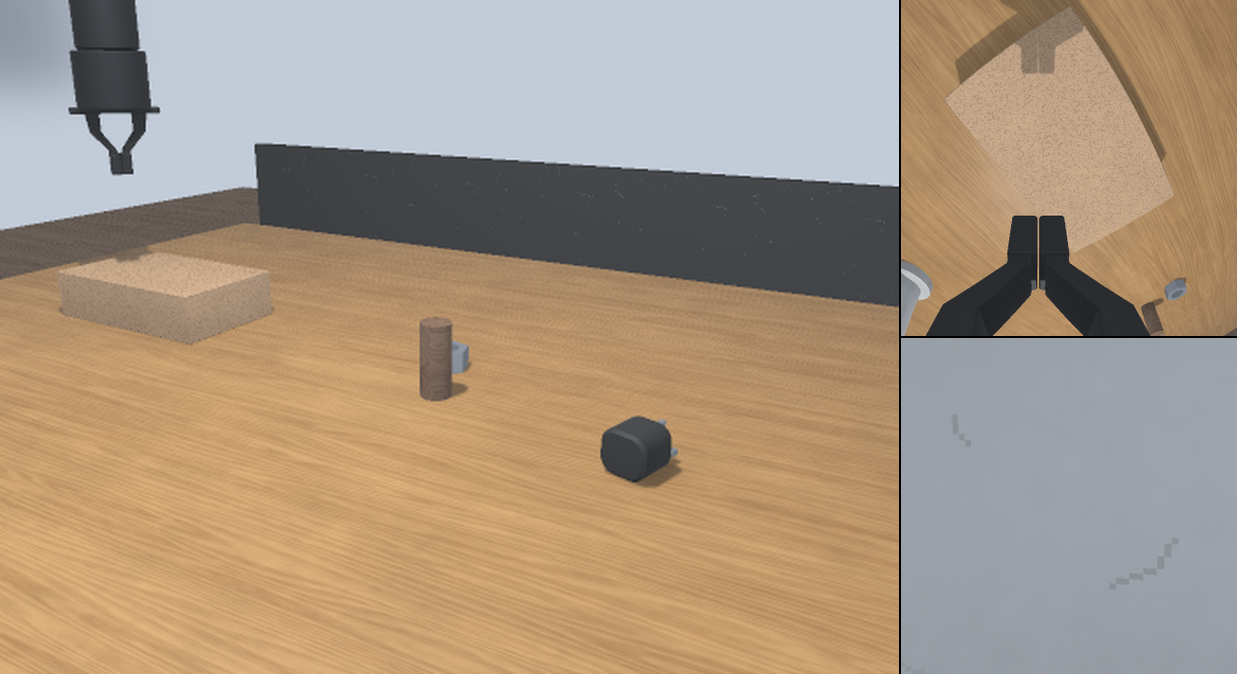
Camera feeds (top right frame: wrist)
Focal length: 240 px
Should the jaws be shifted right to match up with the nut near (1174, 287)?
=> yes
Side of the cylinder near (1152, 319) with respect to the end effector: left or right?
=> right
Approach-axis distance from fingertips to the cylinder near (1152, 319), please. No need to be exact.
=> 5 in
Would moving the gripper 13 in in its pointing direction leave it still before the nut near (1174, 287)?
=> no
